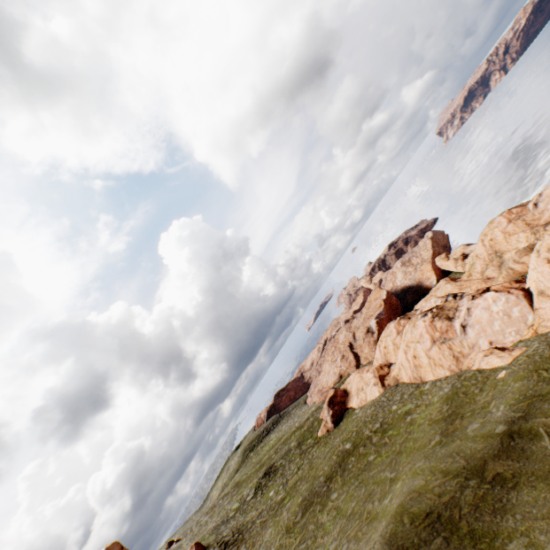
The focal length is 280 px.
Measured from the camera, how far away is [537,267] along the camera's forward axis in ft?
82.5

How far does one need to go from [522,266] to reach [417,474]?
114ft

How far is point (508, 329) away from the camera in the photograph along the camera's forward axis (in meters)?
26.9

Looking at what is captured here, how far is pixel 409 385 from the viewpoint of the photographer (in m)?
36.1

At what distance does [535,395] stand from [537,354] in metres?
5.93

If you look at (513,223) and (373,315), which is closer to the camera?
(513,223)

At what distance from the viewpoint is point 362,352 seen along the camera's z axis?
227 feet

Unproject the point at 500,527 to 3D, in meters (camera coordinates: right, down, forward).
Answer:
(9.35, 10.44, 11.78)

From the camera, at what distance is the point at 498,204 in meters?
75.3

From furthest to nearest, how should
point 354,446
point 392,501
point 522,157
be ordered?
1. point 522,157
2. point 354,446
3. point 392,501

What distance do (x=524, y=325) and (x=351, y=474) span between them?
21.6 metres

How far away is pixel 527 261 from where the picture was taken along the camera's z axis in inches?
1501

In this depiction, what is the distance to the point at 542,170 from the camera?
2575 inches

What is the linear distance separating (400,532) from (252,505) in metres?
33.5

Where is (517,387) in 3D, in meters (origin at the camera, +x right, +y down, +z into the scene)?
(16.85, 7.81, 19.72)

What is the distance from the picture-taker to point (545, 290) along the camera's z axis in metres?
24.3

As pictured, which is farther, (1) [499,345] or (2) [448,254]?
(2) [448,254]

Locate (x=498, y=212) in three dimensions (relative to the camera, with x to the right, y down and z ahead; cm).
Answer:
(5723, -1603, 7260)

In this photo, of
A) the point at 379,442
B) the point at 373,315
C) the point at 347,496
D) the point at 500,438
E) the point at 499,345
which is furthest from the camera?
the point at 373,315

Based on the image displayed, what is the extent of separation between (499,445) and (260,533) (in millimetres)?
28526

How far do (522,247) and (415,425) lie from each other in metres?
30.8

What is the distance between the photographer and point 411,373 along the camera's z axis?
36.2m
